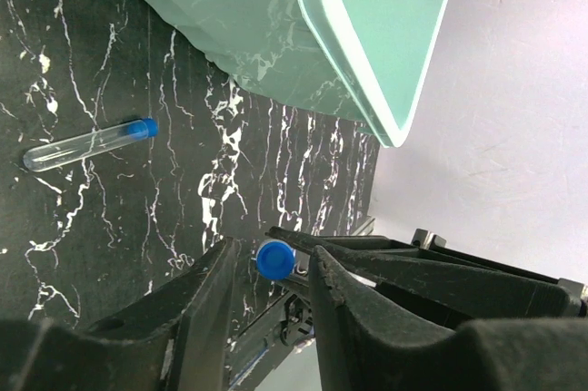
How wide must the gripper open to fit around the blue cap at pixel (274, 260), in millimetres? It's about 13 millimetres across.
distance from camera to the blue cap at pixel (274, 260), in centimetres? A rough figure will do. Approximately 14 centimetres.
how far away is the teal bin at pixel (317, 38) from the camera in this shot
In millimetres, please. 158 millimetres from the camera.
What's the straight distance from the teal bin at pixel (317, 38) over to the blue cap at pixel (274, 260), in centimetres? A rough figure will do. It comes to 9 centimetres.
